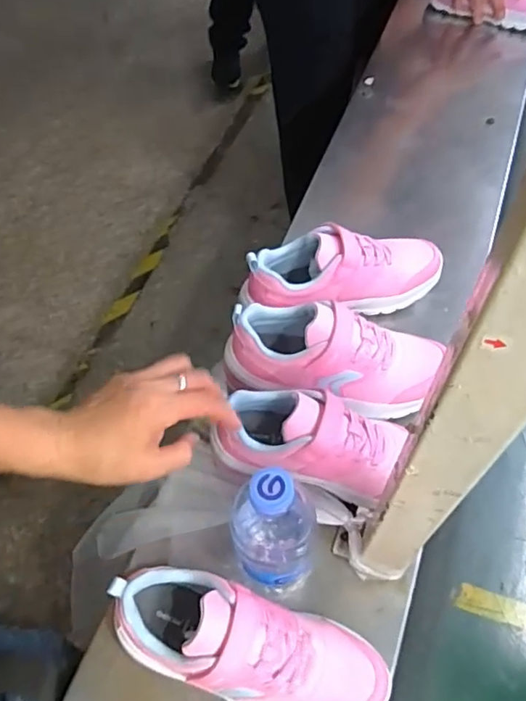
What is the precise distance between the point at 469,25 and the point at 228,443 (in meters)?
1.003

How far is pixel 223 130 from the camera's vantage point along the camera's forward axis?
7.090 ft

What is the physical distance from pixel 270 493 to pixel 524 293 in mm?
257

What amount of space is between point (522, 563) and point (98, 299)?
4.718ft

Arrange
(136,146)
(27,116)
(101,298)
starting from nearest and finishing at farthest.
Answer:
(101,298)
(136,146)
(27,116)

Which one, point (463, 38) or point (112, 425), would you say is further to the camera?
point (463, 38)

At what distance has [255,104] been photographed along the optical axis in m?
2.222

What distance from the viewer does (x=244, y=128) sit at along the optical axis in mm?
2129

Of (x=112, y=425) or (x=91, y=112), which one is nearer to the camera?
(x=112, y=425)

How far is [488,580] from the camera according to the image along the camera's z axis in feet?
1.887

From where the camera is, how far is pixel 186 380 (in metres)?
0.460

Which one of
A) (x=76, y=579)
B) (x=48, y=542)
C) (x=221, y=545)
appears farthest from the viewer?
(x=48, y=542)

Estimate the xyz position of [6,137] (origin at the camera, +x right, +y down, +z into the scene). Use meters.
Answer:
(-0.959, -0.797, 2.247)

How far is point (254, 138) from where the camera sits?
2.093m

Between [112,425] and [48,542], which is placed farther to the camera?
[48,542]

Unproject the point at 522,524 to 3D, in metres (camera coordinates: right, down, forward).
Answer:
(0.281, 0.189, 0.605)

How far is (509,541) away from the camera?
0.596 meters

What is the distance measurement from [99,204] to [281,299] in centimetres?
151.9

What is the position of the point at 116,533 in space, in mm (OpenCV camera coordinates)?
(-150, 188, 593)

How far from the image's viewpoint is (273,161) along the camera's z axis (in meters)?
1.980

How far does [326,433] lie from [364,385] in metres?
0.102

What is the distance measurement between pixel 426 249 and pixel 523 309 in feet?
1.753

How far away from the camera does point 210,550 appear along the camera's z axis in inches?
22.19
